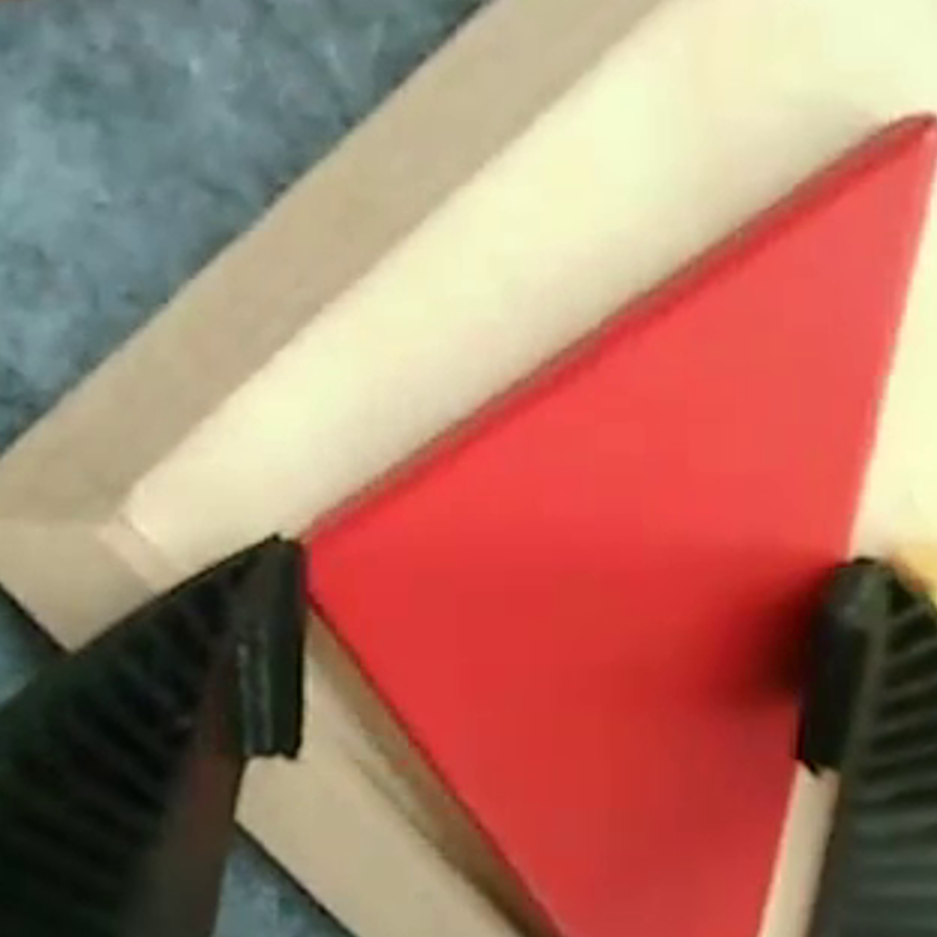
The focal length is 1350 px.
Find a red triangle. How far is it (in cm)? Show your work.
Location: (572, 596)
Endpoints: (381, 487), (813, 589)
Size in the image = sqrt((813 - 381)^2 + (589 - 487)^2) = 444 px
True size ≈ 4.0 cm
Distance from the camera = focal length * true size / size in the image = 1350 * 4.0 / 444 = 12.2 cm
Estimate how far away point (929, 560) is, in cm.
12.4
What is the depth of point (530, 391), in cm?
11.9
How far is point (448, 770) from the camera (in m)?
0.123
